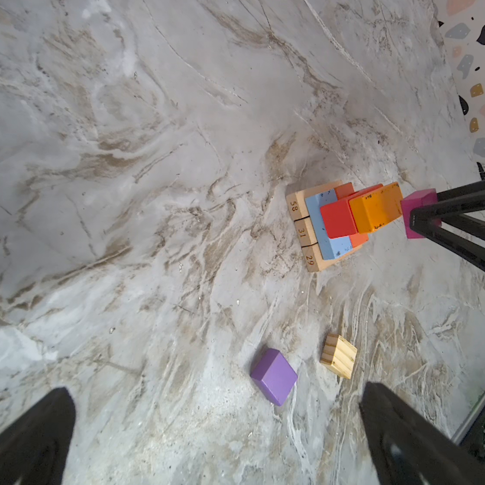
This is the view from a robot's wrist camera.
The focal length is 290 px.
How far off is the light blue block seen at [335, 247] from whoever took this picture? ~28.2cm.
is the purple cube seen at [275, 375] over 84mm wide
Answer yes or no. No.
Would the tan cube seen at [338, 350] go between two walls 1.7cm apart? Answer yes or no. No.
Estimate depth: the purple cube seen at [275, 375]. ~24.4cm.
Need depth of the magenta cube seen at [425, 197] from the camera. ~22.4cm.
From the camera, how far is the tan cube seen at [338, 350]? ~28.6cm.
